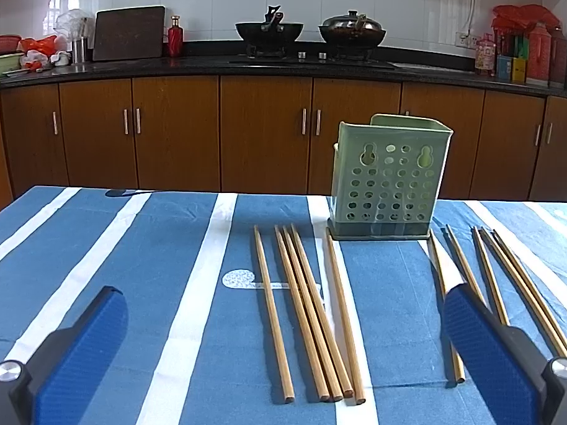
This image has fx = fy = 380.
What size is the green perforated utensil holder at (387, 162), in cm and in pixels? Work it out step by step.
Real size ~ 15.6 cm
Edge pixels: (385, 238), (395, 115)
Size in pixels = sqrt((395 - 385)**2 + (238 - 115)**2) = 123 px
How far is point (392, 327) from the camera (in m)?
0.311
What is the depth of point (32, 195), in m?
0.526
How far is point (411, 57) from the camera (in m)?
2.030
